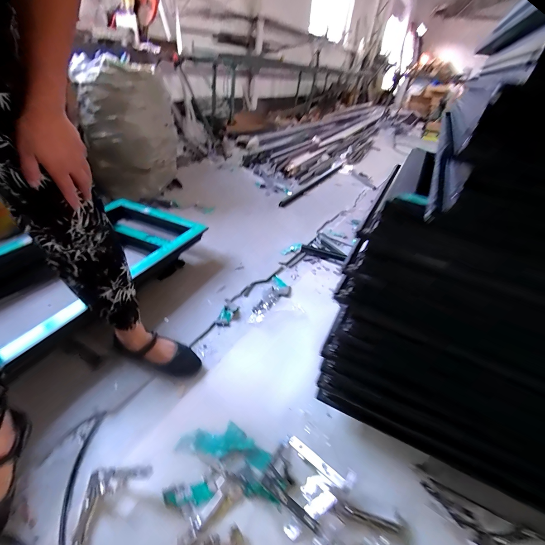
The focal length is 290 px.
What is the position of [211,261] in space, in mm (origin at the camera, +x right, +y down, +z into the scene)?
(-257, -45, 1210)

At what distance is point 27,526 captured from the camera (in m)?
0.522

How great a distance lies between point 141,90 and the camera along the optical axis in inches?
55.04

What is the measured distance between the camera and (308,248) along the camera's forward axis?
4.478 ft

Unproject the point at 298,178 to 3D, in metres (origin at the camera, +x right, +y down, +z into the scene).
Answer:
(0.201, -0.724, 2.225)

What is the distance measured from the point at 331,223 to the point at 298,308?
77.8cm

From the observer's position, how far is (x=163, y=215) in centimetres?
126.6

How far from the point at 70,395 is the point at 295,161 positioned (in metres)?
2.402

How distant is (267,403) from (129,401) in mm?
345

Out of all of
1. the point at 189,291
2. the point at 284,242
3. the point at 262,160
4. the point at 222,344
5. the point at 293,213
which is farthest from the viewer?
the point at 262,160

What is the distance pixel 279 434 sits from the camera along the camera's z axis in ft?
2.247

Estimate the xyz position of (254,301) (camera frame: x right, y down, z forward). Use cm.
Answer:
(-6.5, 10.5, 105.0)

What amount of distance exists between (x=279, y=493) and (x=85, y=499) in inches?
14.73

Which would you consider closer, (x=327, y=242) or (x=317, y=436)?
(x=317, y=436)

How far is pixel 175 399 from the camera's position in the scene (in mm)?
731

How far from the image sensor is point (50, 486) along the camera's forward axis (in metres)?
0.572

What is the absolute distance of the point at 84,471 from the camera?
590 millimetres

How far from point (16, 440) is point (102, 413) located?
0.510 ft

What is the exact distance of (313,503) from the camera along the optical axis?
56.9cm

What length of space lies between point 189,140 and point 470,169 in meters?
2.614

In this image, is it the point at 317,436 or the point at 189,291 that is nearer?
the point at 317,436

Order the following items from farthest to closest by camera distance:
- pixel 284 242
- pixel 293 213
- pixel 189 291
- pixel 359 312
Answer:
pixel 293 213 → pixel 284 242 → pixel 189 291 → pixel 359 312

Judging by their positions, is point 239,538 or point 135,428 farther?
point 135,428
